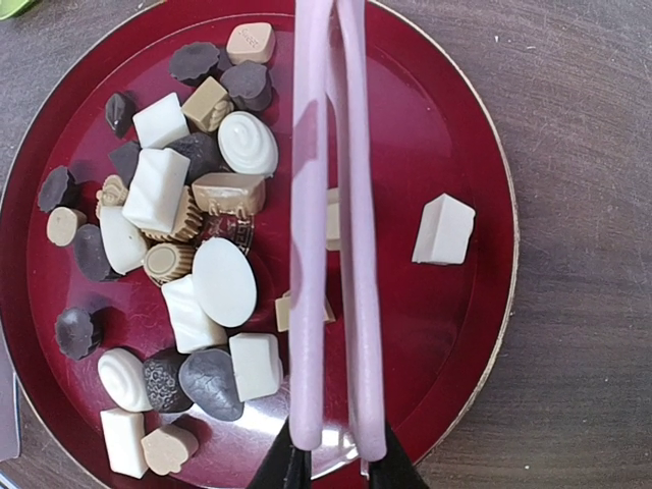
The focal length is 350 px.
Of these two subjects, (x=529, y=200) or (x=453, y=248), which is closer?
(x=453, y=248)

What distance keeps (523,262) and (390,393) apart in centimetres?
8.9

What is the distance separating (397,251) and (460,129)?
6.6 cm

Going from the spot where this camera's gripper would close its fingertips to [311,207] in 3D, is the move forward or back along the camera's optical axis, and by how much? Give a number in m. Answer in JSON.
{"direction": "back", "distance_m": 0.023}

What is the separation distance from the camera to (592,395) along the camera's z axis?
0.135 metres

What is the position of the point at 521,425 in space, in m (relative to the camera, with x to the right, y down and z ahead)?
(0.095, 0.092, 0.138)

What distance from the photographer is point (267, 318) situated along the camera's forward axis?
155mm

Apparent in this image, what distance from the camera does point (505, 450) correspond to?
0.137m

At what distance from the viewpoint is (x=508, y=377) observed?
0.143 metres

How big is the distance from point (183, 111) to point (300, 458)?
15.8 centimetres

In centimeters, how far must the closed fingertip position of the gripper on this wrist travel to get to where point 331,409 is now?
5.9

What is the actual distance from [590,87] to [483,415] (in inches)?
8.03

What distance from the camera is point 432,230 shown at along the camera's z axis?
13.4 cm

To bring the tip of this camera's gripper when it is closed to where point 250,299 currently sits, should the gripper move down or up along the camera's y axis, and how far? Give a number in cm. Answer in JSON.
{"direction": "up", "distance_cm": 3.1}

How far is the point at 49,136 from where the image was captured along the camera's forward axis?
0.583ft

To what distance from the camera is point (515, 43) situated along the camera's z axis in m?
0.169

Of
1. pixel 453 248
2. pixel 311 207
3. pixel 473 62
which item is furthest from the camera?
pixel 473 62

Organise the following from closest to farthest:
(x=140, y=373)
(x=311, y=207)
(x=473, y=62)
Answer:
(x=311, y=207), (x=140, y=373), (x=473, y=62)

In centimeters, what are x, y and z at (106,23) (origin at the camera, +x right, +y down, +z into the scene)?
(-18.8, -18.2, 20.6)

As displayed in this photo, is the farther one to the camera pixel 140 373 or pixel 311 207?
pixel 140 373

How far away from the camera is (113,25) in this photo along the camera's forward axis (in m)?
0.204

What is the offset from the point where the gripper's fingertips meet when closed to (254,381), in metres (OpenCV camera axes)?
(-0.032, 0.001, 0.035)

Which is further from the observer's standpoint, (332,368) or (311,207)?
(332,368)

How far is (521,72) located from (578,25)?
84 millimetres

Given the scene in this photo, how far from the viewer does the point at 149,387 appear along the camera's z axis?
0.138m

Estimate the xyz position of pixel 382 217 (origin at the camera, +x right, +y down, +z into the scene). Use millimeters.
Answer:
(24, -11, 158)

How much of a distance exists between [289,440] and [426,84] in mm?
166
